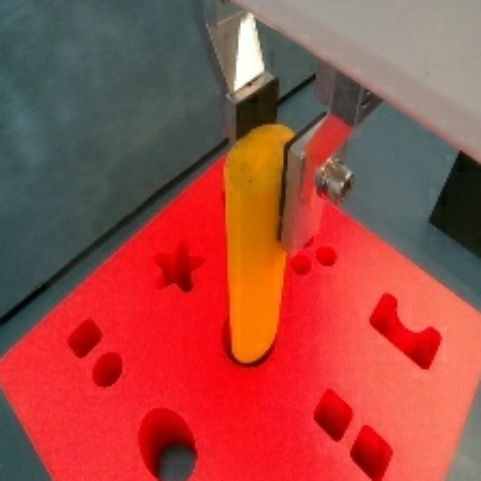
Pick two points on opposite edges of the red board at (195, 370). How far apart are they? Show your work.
Physical size ≈ 24.7 cm
Endpoints: (51, 311), (444, 473)
Apparent size = √((444 - 51)² + (473 - 311)²) = 425 px
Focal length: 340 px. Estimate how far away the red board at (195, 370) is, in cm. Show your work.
Distance = focal length × physical size / apparent size = 340 × 24.7 / 425 = 19.8 cm
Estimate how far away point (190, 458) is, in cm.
22.5
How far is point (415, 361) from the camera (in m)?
0.23
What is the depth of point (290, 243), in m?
0.13
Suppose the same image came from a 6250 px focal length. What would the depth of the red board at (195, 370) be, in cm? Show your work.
Distance = focal length × physical size / apparent size = 6250 × 24.7 / 425 = 363.2 cm
